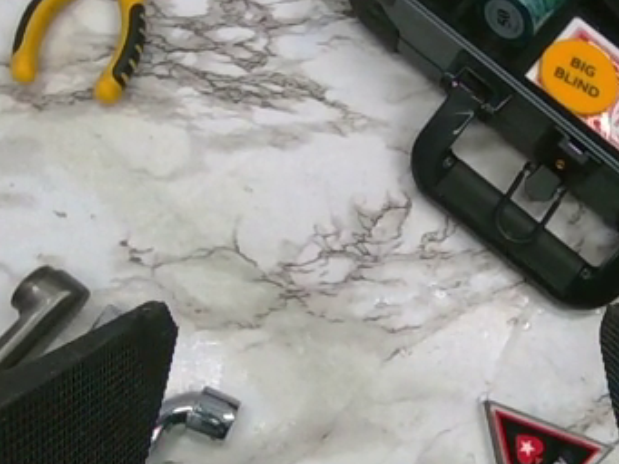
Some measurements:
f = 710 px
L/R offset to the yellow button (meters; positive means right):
0.100
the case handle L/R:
right
